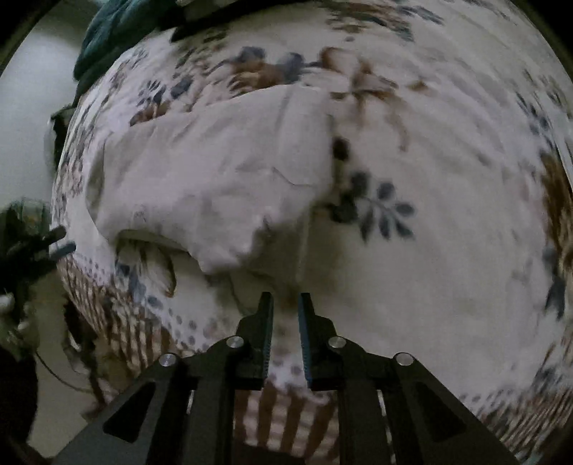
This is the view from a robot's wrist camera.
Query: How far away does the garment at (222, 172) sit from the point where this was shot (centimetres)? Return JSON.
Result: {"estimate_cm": 12.9}
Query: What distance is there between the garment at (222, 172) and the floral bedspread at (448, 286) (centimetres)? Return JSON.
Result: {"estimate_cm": 17.6}
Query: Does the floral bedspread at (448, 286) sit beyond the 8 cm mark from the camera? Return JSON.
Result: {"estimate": true}
